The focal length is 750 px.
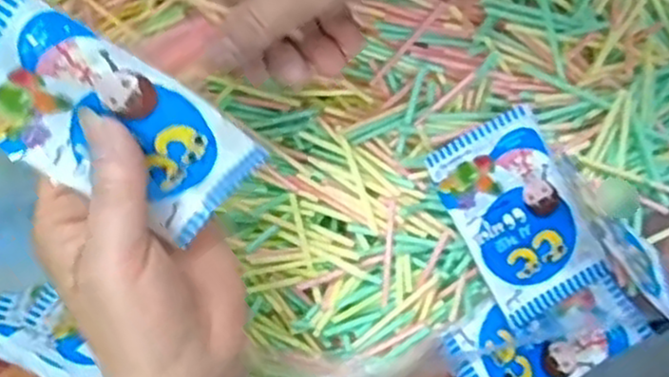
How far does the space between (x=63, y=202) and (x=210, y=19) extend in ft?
0.338

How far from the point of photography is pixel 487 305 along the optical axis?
427 mm

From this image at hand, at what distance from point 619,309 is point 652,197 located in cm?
6.7

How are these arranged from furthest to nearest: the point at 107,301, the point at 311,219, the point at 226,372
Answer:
the point at 311,219 → the point at 226,372 → the point at 107,301

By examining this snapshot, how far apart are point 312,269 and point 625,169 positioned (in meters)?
0.188

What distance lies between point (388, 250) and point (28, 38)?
23.4cm

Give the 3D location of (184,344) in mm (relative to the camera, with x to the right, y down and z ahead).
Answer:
(-57, 59, 285)

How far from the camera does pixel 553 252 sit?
0.430m

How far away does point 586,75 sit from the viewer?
0.440 meters

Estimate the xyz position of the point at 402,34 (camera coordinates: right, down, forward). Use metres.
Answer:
(0.039, -0.088, 0.431)

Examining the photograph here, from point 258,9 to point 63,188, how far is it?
0.355 ft

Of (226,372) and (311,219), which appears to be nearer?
(226,372)

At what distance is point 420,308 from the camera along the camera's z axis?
1.400ft

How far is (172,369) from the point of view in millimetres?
283

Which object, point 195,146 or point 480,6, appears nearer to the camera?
point 195,146

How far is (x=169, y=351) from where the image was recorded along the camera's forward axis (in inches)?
11.02

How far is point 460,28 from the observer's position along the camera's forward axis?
1.400 ft

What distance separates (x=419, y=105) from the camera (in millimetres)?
429

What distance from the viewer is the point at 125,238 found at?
10.42 inches

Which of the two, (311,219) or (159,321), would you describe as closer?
(159,321)

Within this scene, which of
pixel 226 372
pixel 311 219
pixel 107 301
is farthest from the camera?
pixel 311 219

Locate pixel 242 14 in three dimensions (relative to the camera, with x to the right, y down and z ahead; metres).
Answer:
(-0.039, -0.074, 0.315)

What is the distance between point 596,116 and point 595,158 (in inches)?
0.95
